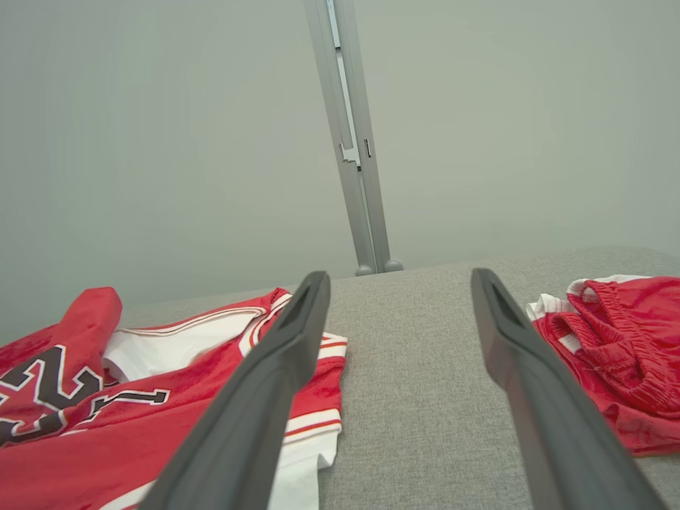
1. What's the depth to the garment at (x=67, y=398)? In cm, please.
30.0 centimeters
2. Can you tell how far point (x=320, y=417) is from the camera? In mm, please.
256 millimeters
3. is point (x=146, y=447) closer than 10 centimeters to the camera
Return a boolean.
false
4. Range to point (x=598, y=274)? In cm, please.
37.2 centimeters
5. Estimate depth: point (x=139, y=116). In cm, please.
70.9 centimeters
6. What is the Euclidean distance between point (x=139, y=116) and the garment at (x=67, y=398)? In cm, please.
57.7 centimeters
